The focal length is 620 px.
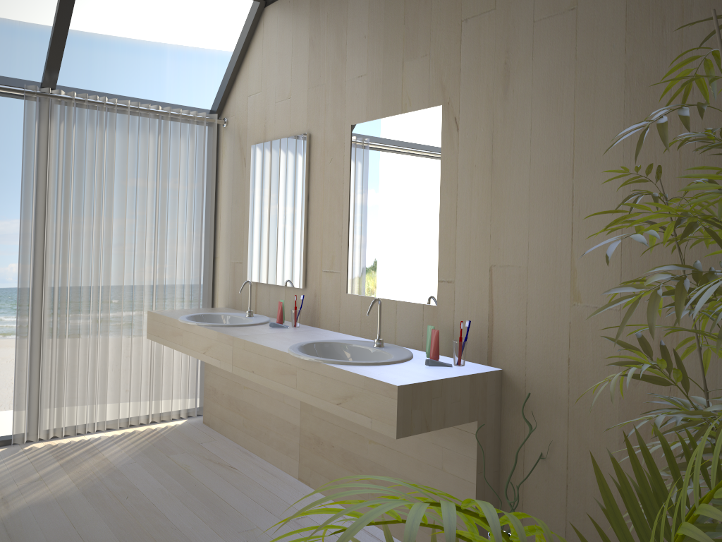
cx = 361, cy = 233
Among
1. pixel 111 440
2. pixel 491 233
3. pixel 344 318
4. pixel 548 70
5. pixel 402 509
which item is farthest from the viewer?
pixel 111 440

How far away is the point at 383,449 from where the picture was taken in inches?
107

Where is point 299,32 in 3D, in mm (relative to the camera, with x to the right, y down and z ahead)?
(-359, -1167, 3632)

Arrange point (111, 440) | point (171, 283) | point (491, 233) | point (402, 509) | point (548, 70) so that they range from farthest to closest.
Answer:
point (171, 283) → point (111, 440) → point (402, 509) → point (491, 233) → point (548, 70)

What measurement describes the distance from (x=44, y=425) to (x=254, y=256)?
1.57m

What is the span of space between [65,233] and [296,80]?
1660 millimetres

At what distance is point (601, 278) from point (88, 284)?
3022 millimetres

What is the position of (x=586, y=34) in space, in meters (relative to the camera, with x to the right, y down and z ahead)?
(0.77, -0.68, 2.15)

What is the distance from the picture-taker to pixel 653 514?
882 millimetres

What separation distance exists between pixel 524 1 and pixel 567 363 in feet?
4.40

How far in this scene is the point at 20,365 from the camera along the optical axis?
360 cm

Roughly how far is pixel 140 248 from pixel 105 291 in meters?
0.35

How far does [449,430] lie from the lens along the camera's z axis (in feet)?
7.91

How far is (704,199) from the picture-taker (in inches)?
49.8

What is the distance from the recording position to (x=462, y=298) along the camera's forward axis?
2558 millimetres

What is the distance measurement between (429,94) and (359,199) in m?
0.66

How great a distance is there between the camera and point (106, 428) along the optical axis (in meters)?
3.98

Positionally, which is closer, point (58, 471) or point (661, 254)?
point (661, 254)

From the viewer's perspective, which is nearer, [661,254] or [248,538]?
[661,254]

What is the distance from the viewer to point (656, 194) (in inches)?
51.7

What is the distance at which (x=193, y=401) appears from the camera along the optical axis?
424 cm

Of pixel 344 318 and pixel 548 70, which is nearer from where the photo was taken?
pixel 548 70

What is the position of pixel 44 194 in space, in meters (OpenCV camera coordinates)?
(-1.86, -0.23, 3.66)
